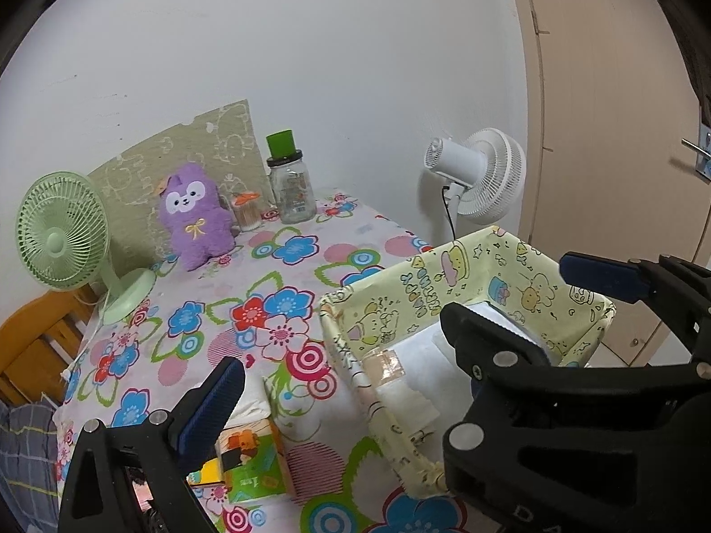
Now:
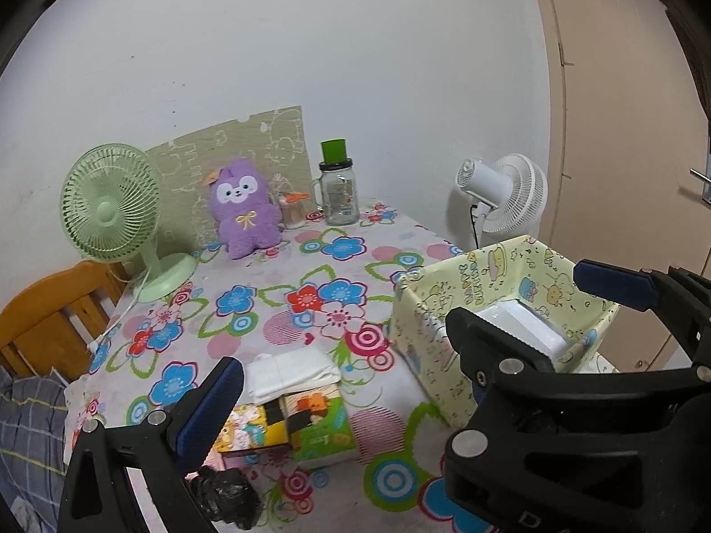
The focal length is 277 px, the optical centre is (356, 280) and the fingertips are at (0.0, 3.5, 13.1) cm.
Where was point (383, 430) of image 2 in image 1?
[320, 470]
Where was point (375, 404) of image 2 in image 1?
[313, 439]
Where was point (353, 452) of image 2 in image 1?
[282, 496]
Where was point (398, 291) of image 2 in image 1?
[320, 317]
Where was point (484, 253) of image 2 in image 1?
[435, 255]
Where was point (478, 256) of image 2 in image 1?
[426, 261]
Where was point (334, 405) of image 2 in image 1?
[263, 444]
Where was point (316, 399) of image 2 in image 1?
[245, 436]
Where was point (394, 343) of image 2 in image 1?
[333, 368]
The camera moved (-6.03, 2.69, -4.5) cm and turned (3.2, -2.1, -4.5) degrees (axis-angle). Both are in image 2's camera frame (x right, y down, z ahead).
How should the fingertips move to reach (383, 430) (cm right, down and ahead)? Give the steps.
Same point in image 1: (320, 470)
Lens distortion: too large to triangulate
Estimated depth: about 22.6 cm
Right of the camera: about 2.4 cm
Down from the camera: about 13.7 cm
Offset = (right, down, depth) - fingertips = (2.4, 13.7, 22.6) - (0.0, 3.5, 13.1) = (2.4, 10.2, 9.5) cm
Would closing now pinch that exact spot? no
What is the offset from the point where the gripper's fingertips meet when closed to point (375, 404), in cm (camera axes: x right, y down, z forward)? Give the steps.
Same point in image 1: (313, 439)
Lens distortion: too large to triangulate
Estimated depth: about 25.2 cm
Right of the camera: about 1.9 cm
Down from the camera: about 12.1 cm
Offset = (right, down, depth) - fingertips = (1.9, 12.1, 25.2) - (0.0, 3.5, 13.1) = (1.9, 8.6, 12.1) cm
Would closing now pinch that exact spot? no
